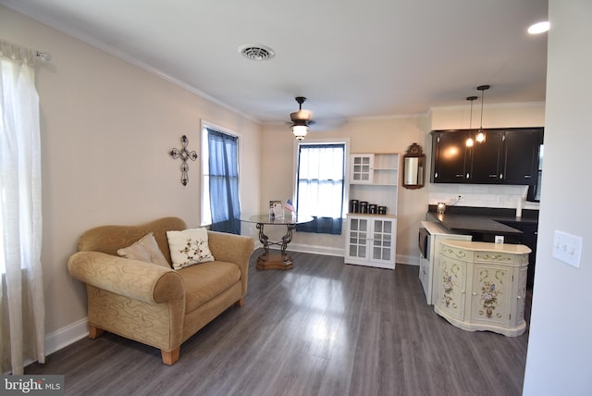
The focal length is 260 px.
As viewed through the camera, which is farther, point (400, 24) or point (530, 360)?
point (400, 24)

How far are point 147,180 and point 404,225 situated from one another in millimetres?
3902

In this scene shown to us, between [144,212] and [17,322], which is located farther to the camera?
[144,212]

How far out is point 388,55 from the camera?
2352mm

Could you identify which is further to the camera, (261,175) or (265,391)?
(261,175)

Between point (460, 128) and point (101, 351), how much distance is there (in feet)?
16.5

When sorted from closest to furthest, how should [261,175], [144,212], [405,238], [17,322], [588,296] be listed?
1. [588,296]
2. [17,322]
3. [144,212]
4. [405,238]
5. [261,175]

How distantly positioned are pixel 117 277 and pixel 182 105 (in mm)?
2193

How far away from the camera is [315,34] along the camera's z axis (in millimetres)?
2066

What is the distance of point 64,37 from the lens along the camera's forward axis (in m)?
2.02

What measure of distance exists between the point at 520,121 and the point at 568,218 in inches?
140

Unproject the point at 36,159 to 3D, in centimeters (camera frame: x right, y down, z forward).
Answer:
(-184, -27, 181)

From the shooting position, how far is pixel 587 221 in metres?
0.96

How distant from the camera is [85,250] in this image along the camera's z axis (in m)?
2.09

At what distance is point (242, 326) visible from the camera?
8.07 feet

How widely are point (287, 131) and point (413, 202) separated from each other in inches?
105

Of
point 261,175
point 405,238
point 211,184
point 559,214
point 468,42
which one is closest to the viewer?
point 559,214

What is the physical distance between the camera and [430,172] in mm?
4164

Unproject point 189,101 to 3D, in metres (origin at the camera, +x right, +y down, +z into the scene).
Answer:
(-1.37, -1.24, 3.28)

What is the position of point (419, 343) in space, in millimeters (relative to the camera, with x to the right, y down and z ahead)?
(1082, 1276, 2238)

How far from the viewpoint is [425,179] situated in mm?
4305

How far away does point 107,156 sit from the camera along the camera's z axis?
235 centimetres

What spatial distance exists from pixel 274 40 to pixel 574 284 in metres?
2.42
